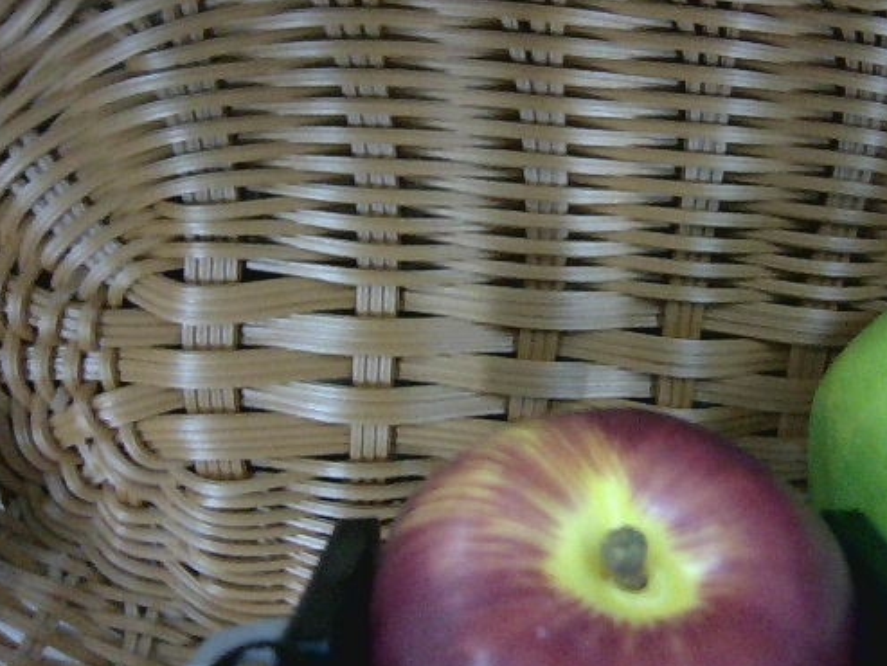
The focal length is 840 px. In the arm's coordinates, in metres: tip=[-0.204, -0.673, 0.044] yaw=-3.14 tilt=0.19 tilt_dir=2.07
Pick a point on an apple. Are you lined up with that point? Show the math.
Apple: at (612, 540)
Where the gripper would land: (572, 453)
Offset right in the image ≈ -0.003 m
Offset up in the image ≈ 0.023 m (measured parallel to the ground, though from here the point appears below the landing spot)
Image right, in the arm's axes = (cos(yaw), sin(yaw)) = (cos(-3.14), sin(-3.14)) = (-1.000, -0.002)
Image up, in the arm's axes = (-sin(yaw), cos(yaw)) = (0.002, -1.000)
Move = offset right × image right + offset up × image up = -0.003 × (-1.000, -0.002) + 0.023 × (0.002, -1.000) = (0.003, -0.023) m
New position = tip + move = (-0.204, -0.673) + (0.003, -0.023) = (-0.201, -0.696) m
Length of the move = √(0.003² + (-0.023)²) = 0.023 m
Lined up (within 0.02 m)? 0.023 ≥ 0.02, so no
